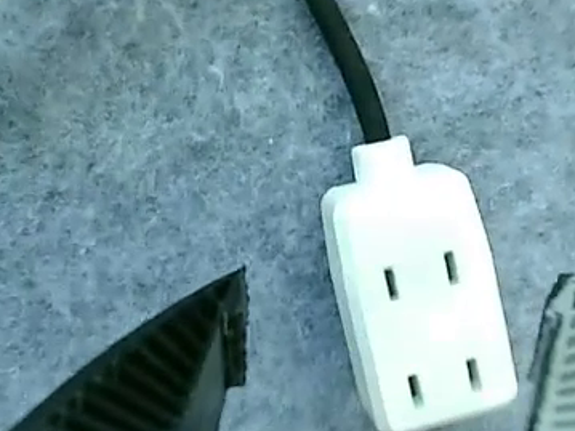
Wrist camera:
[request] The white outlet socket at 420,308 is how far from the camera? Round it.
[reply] I'd estimate 15 cm.
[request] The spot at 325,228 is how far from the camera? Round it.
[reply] I'd estimate 15 cm.
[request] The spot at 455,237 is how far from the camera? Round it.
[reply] I'd estimate 14 cm.
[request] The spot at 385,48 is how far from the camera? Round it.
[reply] I'd estimate 15 cm.
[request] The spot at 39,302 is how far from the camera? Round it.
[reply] I'd estimate 15 cm.
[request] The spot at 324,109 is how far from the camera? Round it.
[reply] I'd estimate 15 cm.
